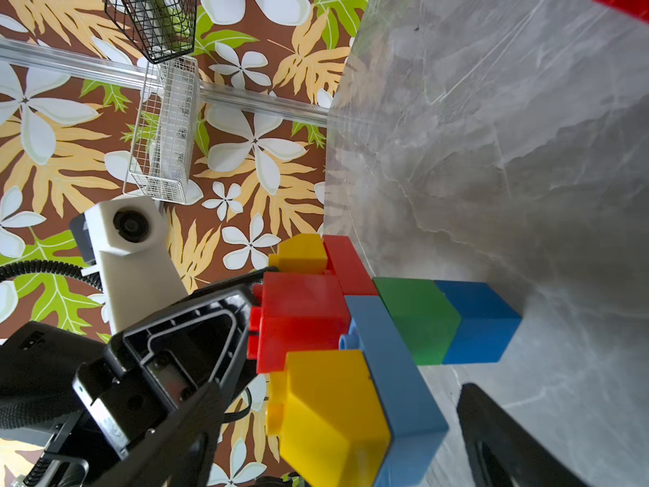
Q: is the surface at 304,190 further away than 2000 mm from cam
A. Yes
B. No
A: B.
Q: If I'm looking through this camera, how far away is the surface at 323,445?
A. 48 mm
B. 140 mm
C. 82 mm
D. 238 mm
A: C.
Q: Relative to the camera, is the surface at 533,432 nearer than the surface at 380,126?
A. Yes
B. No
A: A.
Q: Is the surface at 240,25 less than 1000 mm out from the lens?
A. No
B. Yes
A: B.
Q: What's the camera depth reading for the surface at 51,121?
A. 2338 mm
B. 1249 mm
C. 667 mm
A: C.
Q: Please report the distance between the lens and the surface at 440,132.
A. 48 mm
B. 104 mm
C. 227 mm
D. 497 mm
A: C.
